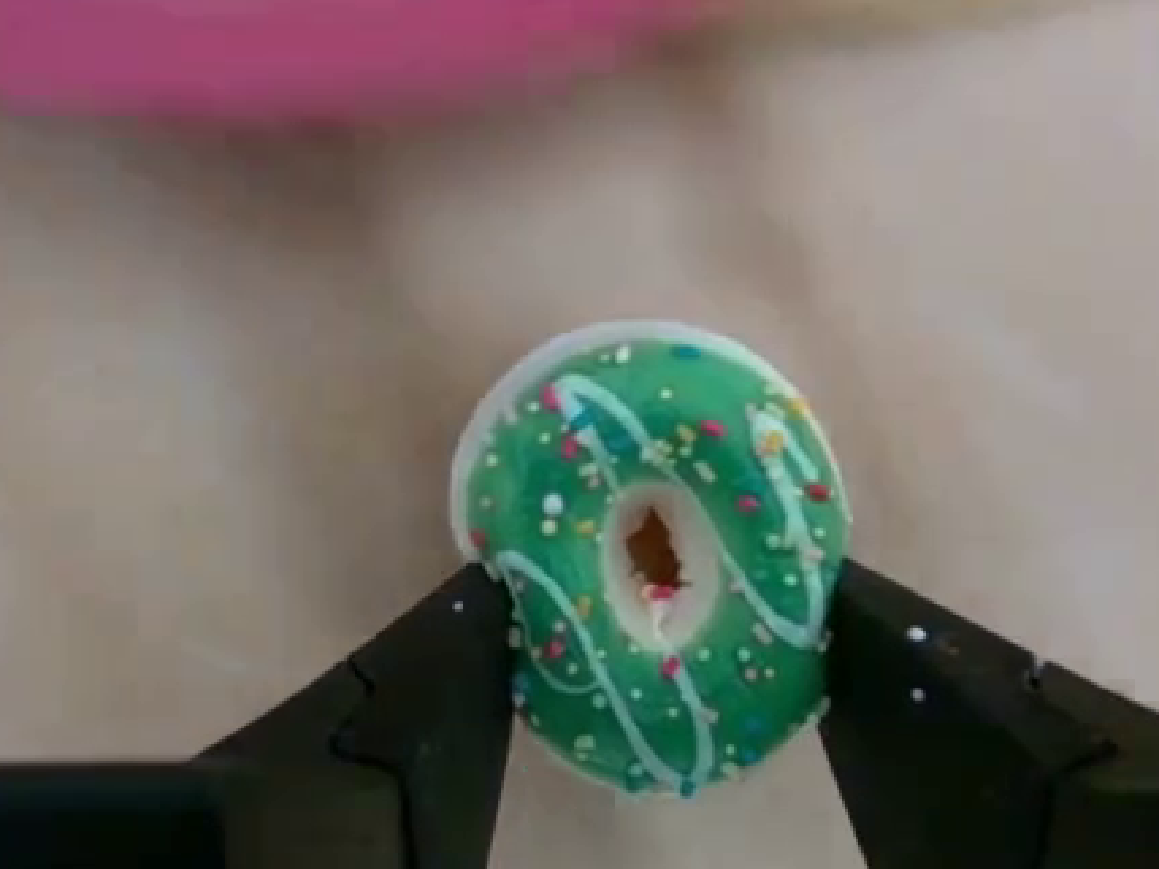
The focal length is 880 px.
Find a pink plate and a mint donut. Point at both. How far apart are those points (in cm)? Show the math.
Pink plate: at (496, 23), depth ≈ 10.2 cm
Mint donut: at (645, 483), depth ≈ 9.3 cm
Difference across the image ≈ 5.6 cm
Depth difference = 10.2 − 9.3 = 0.9 cm
Distance = √(difference across the image² + depth difference²) = √(5.6² + 0.9²) = 5.7 cm
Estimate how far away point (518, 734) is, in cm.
10.6
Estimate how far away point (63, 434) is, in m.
0.099
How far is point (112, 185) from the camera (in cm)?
9.9
